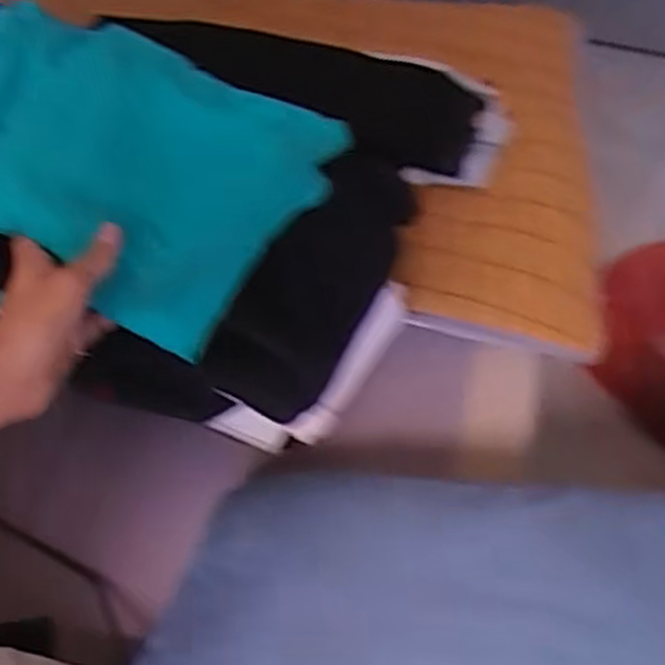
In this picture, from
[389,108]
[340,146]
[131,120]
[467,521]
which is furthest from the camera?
[389,108]

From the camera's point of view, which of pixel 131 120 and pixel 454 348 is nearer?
pixel 131 120

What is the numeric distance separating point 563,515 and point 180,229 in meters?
0.31

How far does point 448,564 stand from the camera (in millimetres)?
463

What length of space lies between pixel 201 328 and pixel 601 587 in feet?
0.97

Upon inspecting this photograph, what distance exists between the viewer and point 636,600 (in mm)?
440

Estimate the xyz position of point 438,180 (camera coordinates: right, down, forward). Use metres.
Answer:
(0.112, -0.161, 0.885)

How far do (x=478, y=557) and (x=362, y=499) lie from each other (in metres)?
0.08

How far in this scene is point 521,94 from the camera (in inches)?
41.33

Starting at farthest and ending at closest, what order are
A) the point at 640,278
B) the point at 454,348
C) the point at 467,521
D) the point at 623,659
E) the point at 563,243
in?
the point at 640,278
the point at 563,243
the point at 454,348
the point at 467,521
the point at 623,659

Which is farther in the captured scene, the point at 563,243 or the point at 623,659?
the point at 563,243

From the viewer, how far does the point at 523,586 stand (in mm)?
453

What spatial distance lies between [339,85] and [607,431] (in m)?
0.69

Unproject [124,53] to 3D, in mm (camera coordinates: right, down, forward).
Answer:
(-157, -210, 614)

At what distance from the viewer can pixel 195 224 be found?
568 mm

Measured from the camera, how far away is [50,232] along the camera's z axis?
1.747 ft

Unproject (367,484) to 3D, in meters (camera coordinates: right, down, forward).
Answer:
(0.023, 0.098, 0.523)

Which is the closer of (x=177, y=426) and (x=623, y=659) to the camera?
(x=623, y=659)

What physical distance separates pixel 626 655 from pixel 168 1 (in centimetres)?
101.1

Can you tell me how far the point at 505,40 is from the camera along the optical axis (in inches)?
44.47

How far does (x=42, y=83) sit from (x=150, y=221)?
13.7 centimetres

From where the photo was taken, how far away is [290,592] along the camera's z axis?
45.6 centimetres

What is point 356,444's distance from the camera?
0.70m
